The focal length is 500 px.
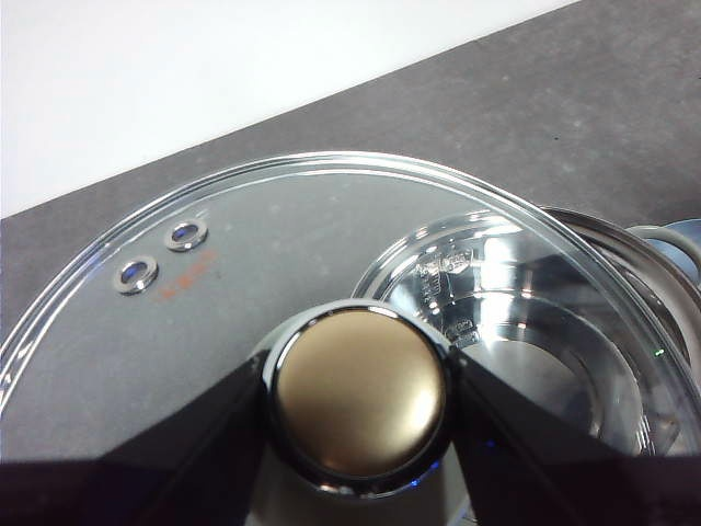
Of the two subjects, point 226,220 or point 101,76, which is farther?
point 101,76

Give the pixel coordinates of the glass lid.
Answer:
(275, 252)

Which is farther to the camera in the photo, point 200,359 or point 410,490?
point 200,359

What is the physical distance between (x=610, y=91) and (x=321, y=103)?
431mm

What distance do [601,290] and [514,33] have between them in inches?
31.73

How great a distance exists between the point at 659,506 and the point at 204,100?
0.77 metres

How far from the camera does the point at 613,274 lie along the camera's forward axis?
0.554ft

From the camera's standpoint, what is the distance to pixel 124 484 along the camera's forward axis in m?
0.06

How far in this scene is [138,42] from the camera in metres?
0.65

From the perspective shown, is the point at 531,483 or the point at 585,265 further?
the point at 585,265

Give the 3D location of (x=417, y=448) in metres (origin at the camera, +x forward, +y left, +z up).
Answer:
(0.099, -0.012, -0.037)

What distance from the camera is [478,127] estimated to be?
0.70m

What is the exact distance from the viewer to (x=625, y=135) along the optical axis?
638 millimetres

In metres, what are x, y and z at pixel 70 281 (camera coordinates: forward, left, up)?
(0.176, 0.101, -0.006)

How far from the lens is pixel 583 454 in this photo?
0.258 feet

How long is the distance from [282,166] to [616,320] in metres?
0.13

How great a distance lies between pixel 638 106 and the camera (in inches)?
26.33

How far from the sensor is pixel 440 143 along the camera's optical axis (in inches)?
27.37
